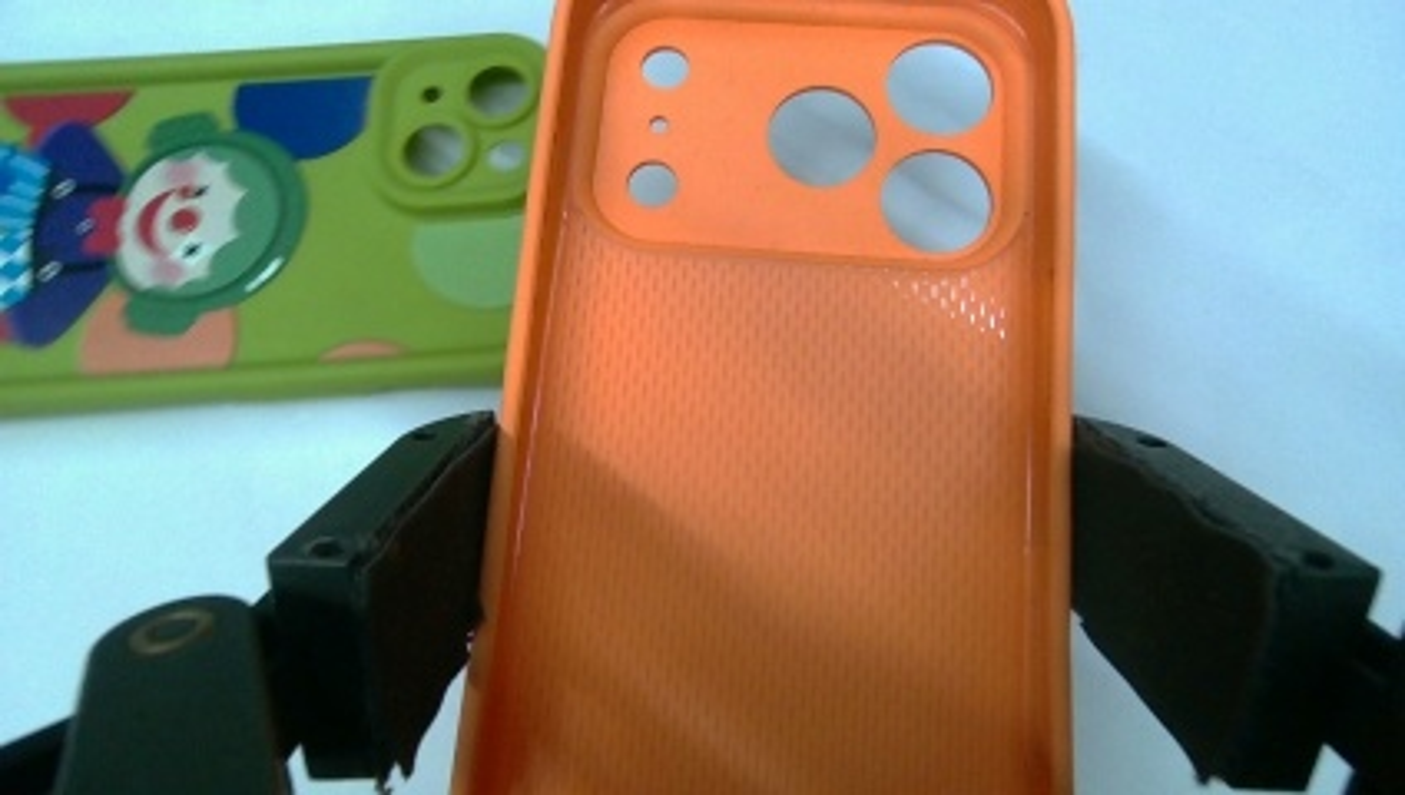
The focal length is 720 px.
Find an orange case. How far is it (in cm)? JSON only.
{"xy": [777, 591], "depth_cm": 8.5}
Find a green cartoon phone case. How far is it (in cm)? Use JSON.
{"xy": [260, 200], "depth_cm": 14.5}
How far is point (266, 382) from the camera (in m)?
0.136
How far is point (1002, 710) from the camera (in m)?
0.081
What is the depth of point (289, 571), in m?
0.058
